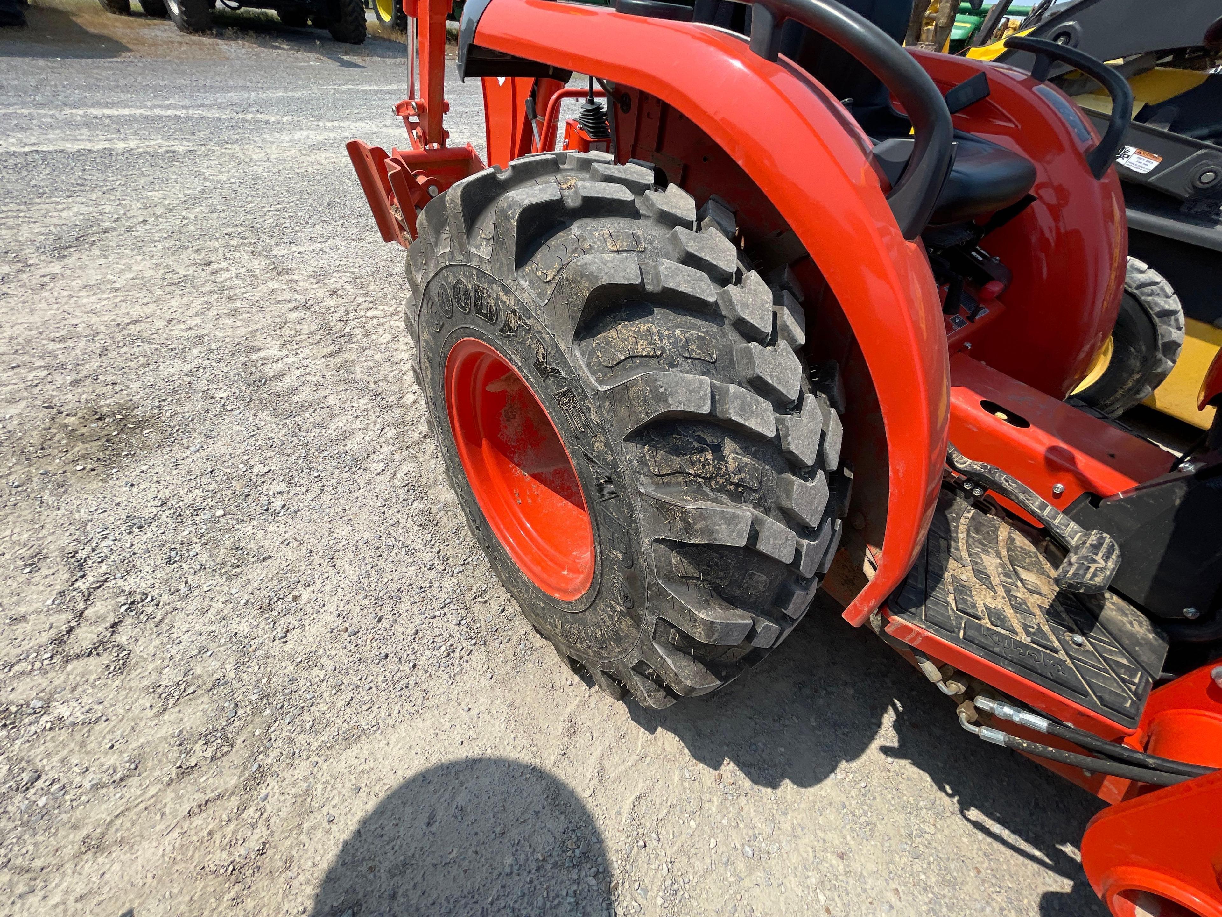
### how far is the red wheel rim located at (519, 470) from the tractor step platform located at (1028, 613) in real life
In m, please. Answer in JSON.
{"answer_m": 0.89}

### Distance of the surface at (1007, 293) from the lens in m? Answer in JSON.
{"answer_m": 1.50}

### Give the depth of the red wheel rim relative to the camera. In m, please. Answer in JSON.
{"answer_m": 1.47}

